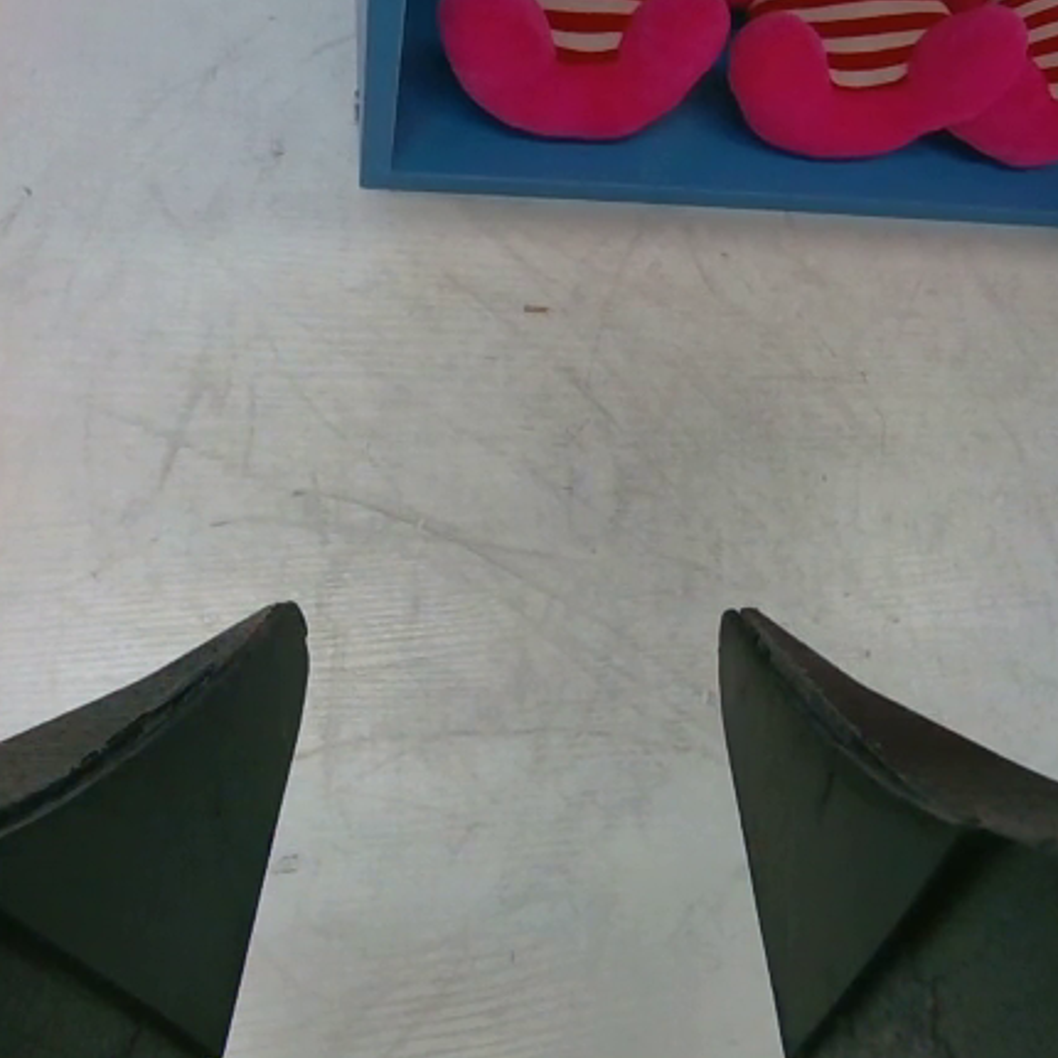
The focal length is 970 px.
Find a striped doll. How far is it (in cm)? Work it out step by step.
Pixel: (857, 60)
Endpoints: (739, 35), (1022, 35)
Apparent size = 1022 - 739 = 283 px
Actual size ≈ 10.5 cm
Depth = focal length * actual size / apparent size = 970 * 10.5 / 283 = 36.0 cm
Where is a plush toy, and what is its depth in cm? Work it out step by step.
Pixel: (572, 35)
Endpoints: (441, 27), (727, 27)
Apparent size = 727 - 441 = 286 px
Actual size ≈ 10.4 cm
Depth = focal length * actual size / apparent size = 970 * 10.4 / 286 = 35.3 cm
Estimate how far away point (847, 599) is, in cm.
39.3
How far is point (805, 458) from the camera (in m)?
0.406
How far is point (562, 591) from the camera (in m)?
0.370
